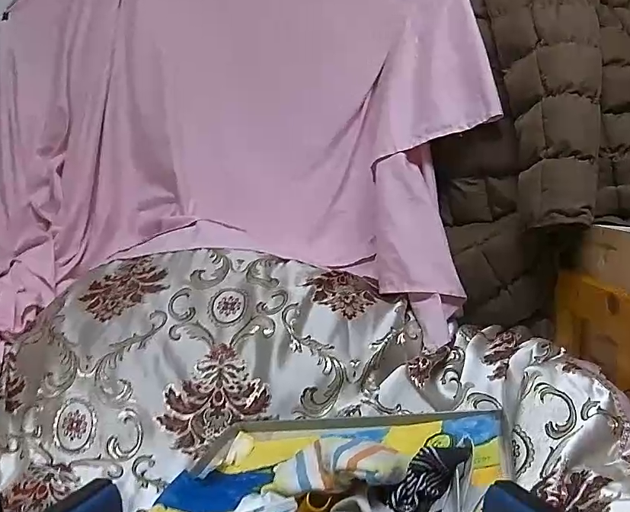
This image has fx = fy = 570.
Give me the range from the camera to the point at (385, 200). (in inches) Answer in JSON.
Answer:
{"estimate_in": 36.8}
Please determine whether the point at (458, 401) is closer to the camera than the point at (46, 315). Answer in JSON.
Answer:
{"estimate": true}
Where along the depth axis is the point at (180, 75), counting from the camera, in inches? Answer in JSON.
Answer:
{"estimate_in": 47.6}
Where along the depth axis is the point at (509, 56), counting from the camera, in inches? Answer in JSON.
Answer:
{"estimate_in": 31.9}
The point at (142, 280) is how far from the point at (458, 401), in inches? Answer in JSON.
Answer:
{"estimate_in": 21.4}
I'd like the distance from the camera to the point at (197, 25). (in inches) Answer in JSON.
Answer:
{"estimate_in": 47.7}
